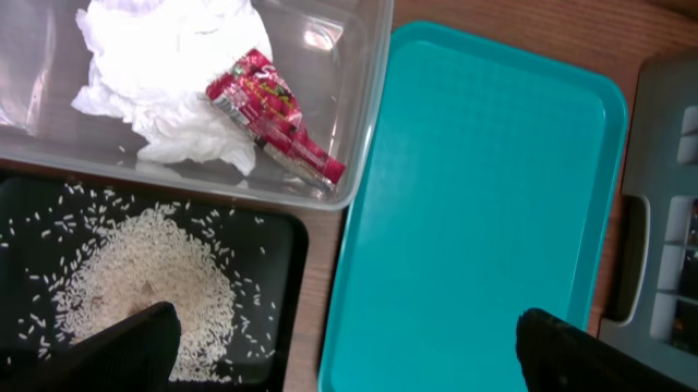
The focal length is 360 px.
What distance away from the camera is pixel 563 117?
1.323 ft

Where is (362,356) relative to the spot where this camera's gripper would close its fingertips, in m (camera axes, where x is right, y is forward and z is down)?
(0.015, 0.272, 0.132)

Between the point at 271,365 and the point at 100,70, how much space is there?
0.30 m

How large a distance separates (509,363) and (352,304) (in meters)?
0.21

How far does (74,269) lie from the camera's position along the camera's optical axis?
12.07 inches

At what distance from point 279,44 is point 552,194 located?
339 mm

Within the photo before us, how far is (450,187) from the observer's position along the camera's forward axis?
37.9cm

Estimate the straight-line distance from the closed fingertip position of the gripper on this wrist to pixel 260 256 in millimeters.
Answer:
260

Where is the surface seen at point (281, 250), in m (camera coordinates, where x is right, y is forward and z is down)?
(-0.066, 0.344, 0.052)

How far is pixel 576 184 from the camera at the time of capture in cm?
41.1

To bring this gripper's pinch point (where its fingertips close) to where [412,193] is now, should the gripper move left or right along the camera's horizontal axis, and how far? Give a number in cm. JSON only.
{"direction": "right", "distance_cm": 6.7}

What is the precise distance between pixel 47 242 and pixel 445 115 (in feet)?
1.27

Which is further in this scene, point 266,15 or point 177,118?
point 266,15

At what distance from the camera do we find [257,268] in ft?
1.12

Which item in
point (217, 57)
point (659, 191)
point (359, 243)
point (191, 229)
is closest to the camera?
point (217, 57)

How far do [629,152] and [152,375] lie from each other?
525mm

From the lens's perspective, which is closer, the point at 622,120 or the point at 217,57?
the point at 217,57

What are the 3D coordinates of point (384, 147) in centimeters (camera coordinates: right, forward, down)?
(3.6, 36.1, -5.1)

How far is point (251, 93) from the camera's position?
11.53 inches

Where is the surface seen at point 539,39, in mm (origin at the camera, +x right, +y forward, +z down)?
(213, 393, -177)

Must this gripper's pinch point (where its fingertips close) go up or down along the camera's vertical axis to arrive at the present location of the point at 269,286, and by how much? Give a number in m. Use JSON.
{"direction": "down", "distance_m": 0.053}

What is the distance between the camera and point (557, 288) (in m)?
0.41

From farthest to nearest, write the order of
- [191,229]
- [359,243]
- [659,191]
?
[659,191]
[359,243]
[191,229]

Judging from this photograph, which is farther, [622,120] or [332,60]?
[622,120]

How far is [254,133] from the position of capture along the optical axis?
0.28 metres

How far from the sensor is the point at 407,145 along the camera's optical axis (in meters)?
0.37

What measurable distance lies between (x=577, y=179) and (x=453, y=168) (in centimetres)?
16.0
